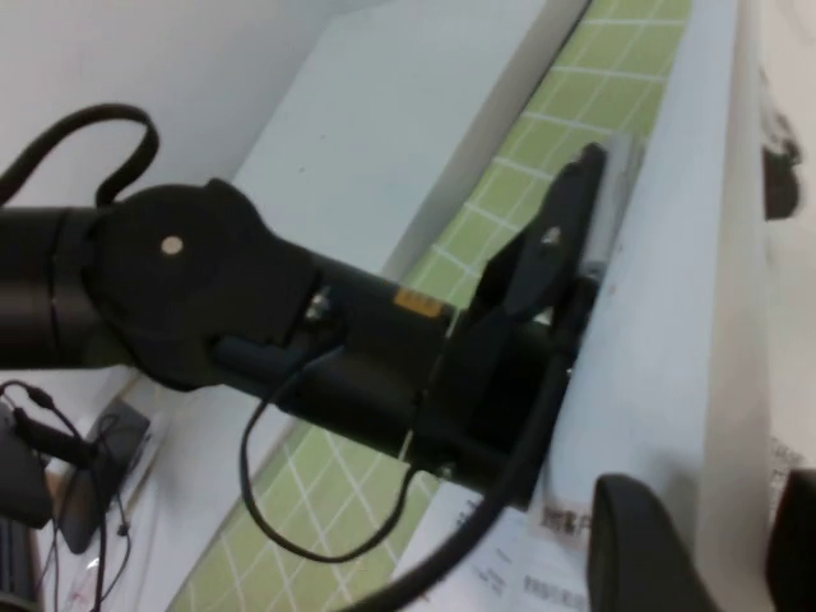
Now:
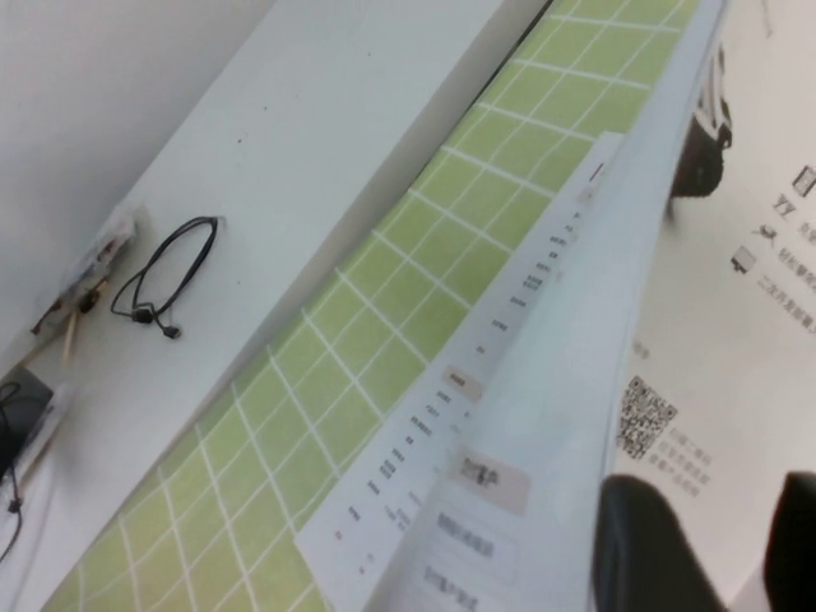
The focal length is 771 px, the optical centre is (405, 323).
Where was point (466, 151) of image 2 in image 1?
[517, 160]
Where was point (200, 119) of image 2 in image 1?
[262, 148]
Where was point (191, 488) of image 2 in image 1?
[284, 504]
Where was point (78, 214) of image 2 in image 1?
hidden
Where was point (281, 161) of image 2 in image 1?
[341, 183]
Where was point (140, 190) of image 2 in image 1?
hidden
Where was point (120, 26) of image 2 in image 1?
[180, 69]
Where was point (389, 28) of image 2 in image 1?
[434, 44]
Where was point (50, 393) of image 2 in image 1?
[147, 422]
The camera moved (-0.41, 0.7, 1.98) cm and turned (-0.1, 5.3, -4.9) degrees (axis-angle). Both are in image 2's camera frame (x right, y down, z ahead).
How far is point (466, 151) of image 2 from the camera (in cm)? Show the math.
Same point in image 1: (517, 160)
Lens distortion: small
With the camera's turn undone = (517, 160) rotated by (0.1, -5.3, 4.9) degrees = (458, 167)
Shift in y = 167 - 151 = 16 px
Pixels from centre = 167 - 323 = -156 px
Depth = (focal length * move down - pixels from centre * move ahead) / shift = (771 * 0.7 - (-156) * 1.98) / 16 = (539.7 - (-308.88)) / 16 = 848.58 / 16 = 53.0 cm
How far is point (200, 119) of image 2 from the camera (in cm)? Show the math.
Same point in image 1: (262, 148)
Lens distortion: small
With the camera's turn undone = (262, 148) rotated by (0.1, -5.3, 4.9) degrees = (203, 128)
Shift in y = 128 - 119 = 9 px, too small to triangulate
Estimated depth: about 104.2 cm
